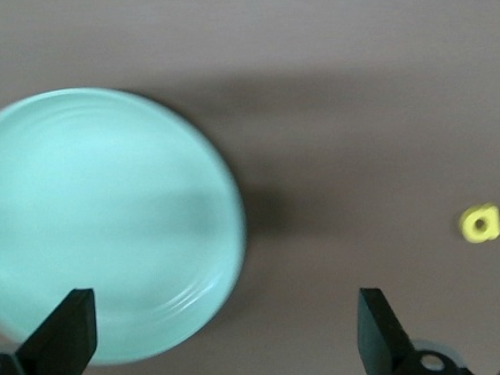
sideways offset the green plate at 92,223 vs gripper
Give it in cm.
Left: 10.8 cm.
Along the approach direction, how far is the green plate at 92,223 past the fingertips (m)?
0.155 m.
